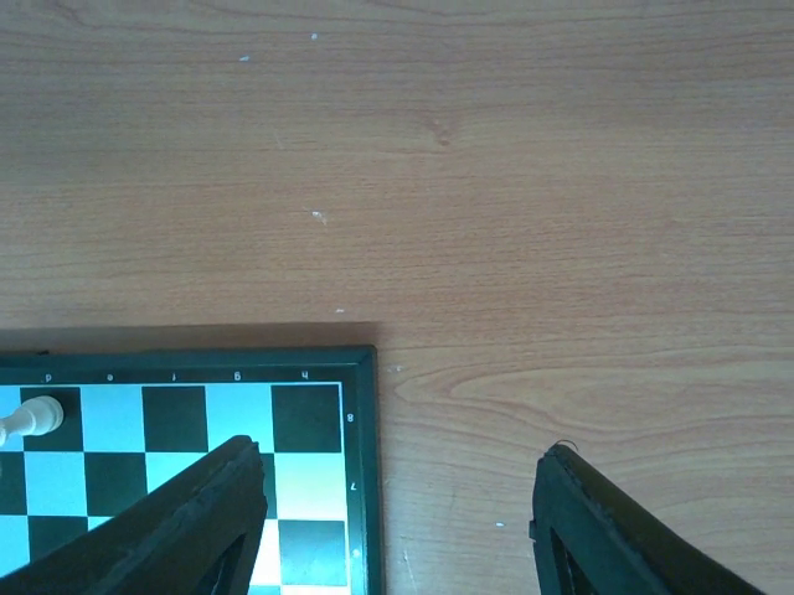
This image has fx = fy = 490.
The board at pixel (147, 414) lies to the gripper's left.
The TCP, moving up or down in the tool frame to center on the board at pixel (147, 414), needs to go 0.077m down.
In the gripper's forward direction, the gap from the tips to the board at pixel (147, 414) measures 0.107m.
